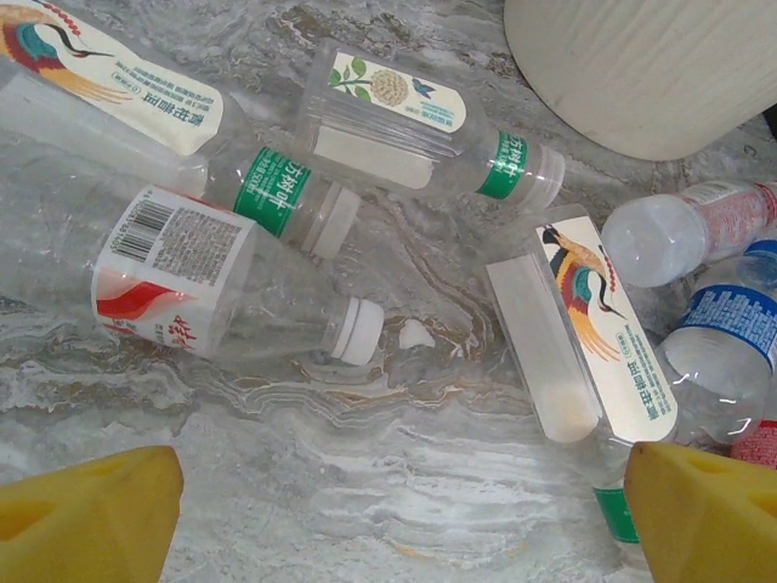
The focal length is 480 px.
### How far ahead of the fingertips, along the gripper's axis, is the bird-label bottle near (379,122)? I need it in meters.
0.20 m

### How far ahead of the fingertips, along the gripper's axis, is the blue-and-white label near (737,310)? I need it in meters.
0.18 m

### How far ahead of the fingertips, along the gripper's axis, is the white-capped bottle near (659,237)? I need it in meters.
0.20 m

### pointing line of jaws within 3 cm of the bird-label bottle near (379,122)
No

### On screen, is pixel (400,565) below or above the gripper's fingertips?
Below

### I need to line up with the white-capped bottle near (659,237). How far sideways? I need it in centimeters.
15 cm right

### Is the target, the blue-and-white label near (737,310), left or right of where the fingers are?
Right

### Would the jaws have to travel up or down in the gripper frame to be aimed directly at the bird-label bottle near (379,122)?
Up

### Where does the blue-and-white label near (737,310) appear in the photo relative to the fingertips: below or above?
Above

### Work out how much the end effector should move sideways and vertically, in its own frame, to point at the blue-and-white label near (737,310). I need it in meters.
0.20 m right, 0.06 m down

